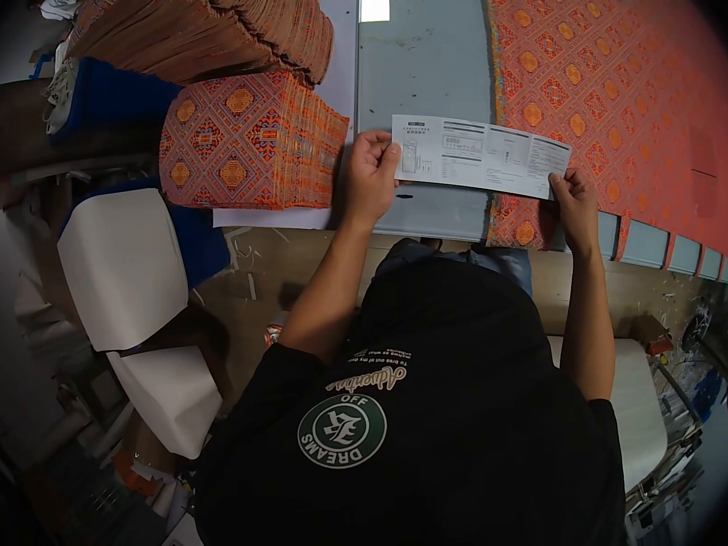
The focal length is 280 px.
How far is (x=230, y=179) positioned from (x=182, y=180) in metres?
0.091

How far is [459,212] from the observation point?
0.436 m

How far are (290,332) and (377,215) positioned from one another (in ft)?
0.681

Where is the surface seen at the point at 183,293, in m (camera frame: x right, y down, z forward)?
(-0.833, 0.100, 1.097)

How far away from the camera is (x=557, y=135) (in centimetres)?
34.2

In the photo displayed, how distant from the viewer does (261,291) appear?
165.6 centimetres

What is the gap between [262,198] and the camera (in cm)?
29.6

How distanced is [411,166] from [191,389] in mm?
1566

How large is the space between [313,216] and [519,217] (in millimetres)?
359

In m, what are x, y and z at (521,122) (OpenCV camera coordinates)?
(0.257, -0.242, 0.352)

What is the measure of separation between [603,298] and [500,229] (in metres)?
0.207

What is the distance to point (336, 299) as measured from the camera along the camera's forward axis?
39.0 centimetres

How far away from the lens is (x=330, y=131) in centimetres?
38.6

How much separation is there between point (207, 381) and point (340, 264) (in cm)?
144.3

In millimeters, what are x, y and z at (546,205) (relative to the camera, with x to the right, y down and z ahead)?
(299, -109, 379)

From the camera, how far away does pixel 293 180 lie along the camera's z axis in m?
0.328

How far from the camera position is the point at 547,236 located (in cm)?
39.7

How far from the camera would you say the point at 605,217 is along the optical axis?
0.379 meters
